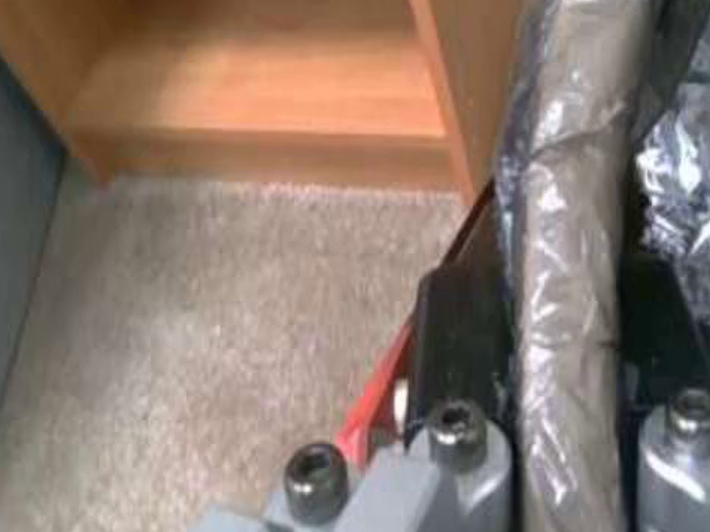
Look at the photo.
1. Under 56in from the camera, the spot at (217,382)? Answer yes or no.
yes
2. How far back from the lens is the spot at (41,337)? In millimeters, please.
746mm
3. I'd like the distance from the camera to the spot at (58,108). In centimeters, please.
76.5cm
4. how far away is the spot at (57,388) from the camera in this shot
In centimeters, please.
71.7cm
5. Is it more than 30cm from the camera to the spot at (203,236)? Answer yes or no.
yes
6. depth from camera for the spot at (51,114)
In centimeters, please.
75.3cm
